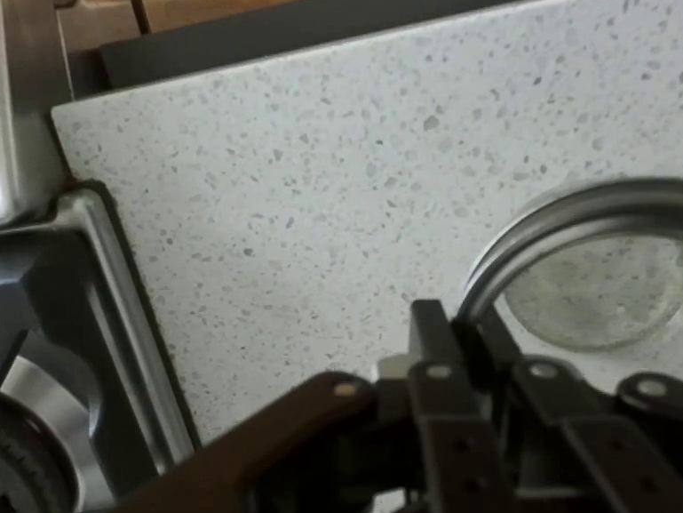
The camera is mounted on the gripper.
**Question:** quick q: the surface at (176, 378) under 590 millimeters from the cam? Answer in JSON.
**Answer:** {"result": true}

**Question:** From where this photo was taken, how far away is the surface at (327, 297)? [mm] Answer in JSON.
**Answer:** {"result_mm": 262}

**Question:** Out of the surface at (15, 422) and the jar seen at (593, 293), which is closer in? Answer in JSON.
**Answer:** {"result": "jar seen at (593, 293)"}

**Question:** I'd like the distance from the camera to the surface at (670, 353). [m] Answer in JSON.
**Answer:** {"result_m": 0.235}

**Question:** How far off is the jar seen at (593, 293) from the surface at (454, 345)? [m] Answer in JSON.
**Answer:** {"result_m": 0.112}

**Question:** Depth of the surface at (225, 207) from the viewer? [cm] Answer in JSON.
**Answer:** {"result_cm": 25.6}

